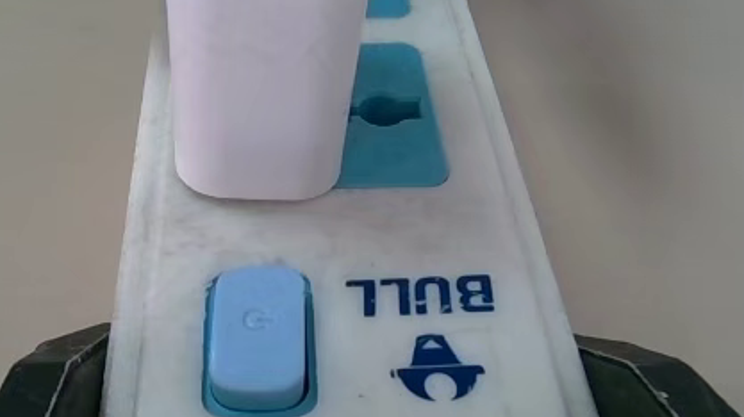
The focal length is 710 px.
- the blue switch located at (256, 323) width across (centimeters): 1.1
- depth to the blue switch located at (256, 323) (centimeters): 8.2
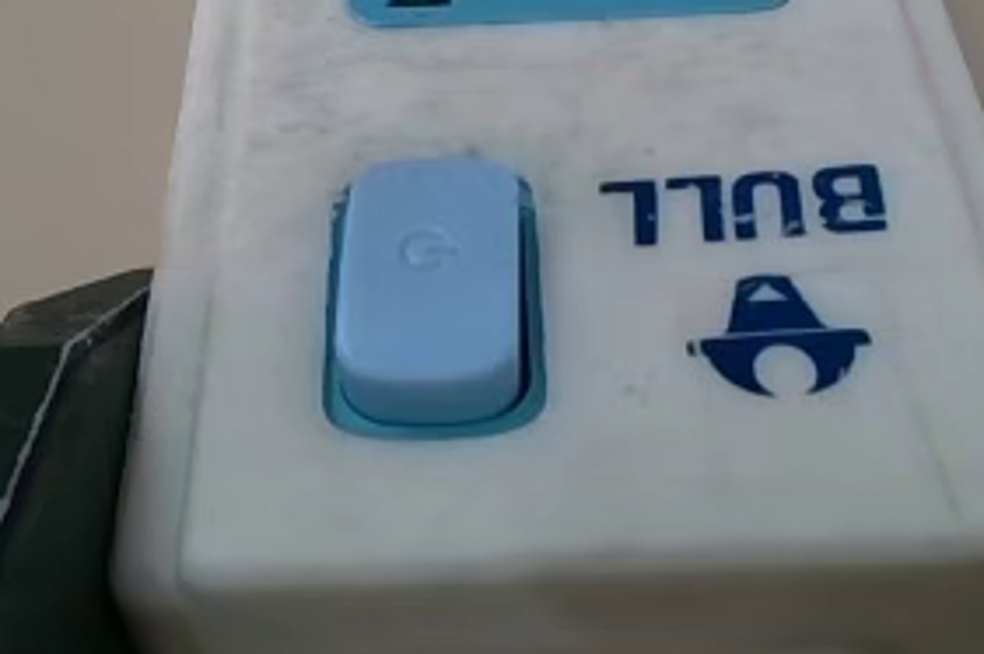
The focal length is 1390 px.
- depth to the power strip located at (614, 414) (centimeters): 7.6
